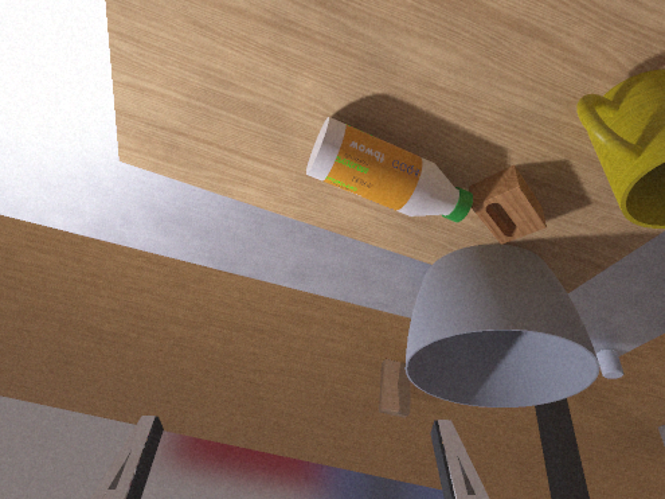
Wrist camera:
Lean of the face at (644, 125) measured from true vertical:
0 deg
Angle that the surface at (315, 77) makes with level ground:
0 deg
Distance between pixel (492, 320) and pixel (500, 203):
4.1 in
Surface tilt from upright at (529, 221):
90 deg
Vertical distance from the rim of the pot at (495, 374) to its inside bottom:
4.5 in
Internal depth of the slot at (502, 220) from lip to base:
0.7 in
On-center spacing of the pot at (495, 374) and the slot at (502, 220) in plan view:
5.4 in
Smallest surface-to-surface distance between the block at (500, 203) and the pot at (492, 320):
0.9 in
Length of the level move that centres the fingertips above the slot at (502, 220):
8.2 in
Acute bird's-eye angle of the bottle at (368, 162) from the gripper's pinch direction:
21 deg
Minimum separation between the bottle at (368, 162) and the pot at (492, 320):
2.6 in
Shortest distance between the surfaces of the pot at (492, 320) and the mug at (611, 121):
4.4 in
